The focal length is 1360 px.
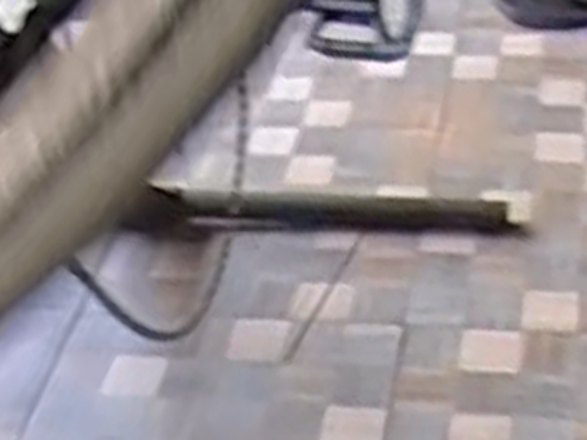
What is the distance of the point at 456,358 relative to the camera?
5.053ft

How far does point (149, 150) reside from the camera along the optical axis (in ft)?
1.040

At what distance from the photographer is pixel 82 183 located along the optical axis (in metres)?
0.322

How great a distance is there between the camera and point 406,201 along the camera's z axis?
68.30 inches

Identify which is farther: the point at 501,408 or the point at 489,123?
the point at 489,123

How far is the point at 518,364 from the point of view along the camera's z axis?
152.1 cm

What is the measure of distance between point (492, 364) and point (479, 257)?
7.07 inches

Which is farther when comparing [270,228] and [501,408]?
[270,228]

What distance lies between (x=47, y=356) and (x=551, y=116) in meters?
0.777

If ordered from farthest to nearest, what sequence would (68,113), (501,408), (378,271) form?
(378,271) → (501,408) → (68,113)

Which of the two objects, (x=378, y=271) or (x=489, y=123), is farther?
(x=489, y=123)

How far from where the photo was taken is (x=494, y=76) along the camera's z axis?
1.993 meters

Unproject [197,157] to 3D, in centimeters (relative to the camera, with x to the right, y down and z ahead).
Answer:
(-13.2, -8.6, 187.8)

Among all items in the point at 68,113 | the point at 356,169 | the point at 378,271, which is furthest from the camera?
the point at 356,169

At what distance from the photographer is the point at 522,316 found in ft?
5.218

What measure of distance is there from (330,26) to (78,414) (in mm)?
618

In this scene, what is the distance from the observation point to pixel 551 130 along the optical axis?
6.129 ft

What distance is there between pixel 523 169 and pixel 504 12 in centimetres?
38.8

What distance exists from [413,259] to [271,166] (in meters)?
0.277

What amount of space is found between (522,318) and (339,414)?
0.266m

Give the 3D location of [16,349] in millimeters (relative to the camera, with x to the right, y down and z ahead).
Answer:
(-320, 149, 1597)

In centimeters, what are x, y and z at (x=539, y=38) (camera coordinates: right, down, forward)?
(37.2, -27.4, 203.2)

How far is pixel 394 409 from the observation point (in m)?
1.477
